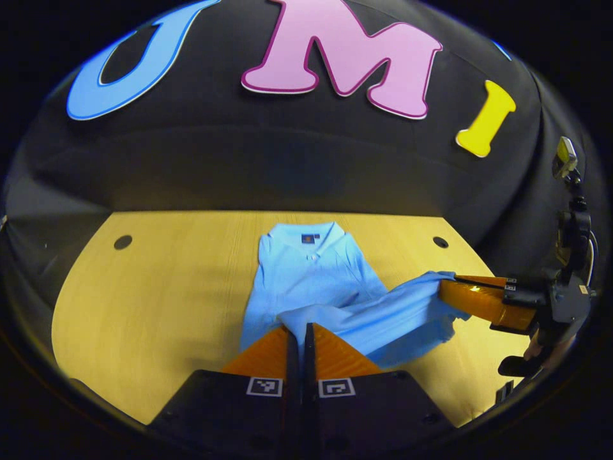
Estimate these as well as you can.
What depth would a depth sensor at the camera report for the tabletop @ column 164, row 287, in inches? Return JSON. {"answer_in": 11.5}
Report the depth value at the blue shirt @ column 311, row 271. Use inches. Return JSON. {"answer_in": 14.9}
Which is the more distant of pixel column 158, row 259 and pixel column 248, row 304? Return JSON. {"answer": "pixel column 158, row 259"}
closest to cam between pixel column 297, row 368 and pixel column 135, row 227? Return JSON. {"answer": "pixel column 297, row 368"}
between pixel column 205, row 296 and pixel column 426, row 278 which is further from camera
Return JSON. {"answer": "pixel column 205, row 296"}
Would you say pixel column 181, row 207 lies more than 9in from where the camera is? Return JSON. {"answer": true}
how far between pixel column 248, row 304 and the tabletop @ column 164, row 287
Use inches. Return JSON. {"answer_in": 6.5}
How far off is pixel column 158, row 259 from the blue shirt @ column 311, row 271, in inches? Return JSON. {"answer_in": 12.6}
